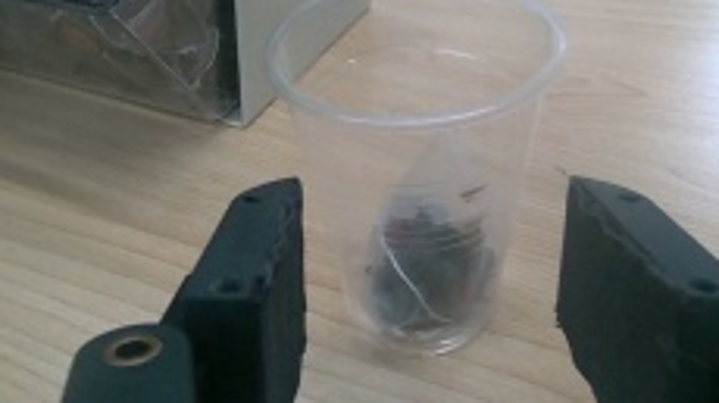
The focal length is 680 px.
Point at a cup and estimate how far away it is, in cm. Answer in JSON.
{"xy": [414, 92], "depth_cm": 19.9}
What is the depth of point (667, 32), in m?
0.339
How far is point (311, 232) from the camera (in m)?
0.249
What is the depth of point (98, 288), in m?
0.234
